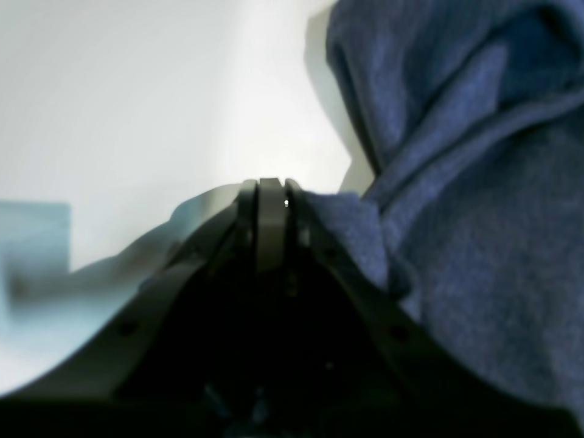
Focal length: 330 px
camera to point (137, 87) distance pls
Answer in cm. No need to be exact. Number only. 10
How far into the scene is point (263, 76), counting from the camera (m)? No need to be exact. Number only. 0.12
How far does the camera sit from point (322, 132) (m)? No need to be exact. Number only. 0.12
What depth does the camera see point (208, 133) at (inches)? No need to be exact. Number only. 4
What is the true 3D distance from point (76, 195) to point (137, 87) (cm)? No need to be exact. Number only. 4
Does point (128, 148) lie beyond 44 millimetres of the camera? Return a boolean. true
